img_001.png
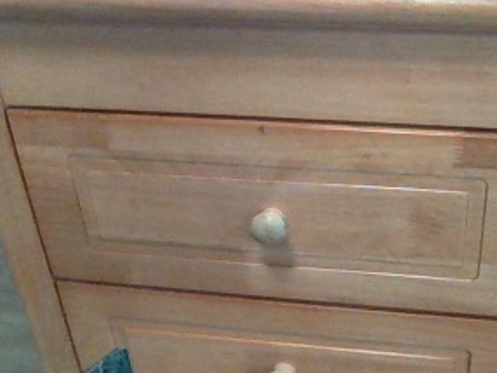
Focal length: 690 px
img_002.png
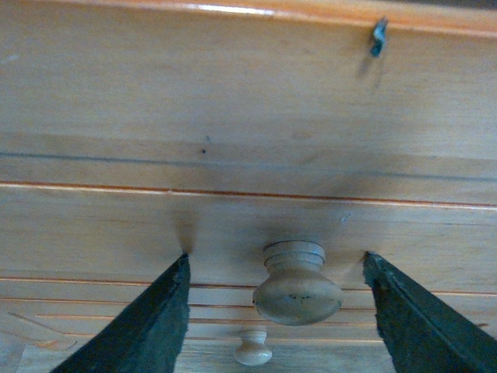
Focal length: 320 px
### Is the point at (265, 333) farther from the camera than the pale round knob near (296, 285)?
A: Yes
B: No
A

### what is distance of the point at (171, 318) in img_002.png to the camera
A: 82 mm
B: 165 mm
A

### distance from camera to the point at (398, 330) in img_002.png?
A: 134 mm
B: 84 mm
B

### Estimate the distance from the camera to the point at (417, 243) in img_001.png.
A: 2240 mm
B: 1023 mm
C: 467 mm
C

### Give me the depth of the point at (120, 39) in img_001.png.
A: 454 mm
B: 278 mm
A

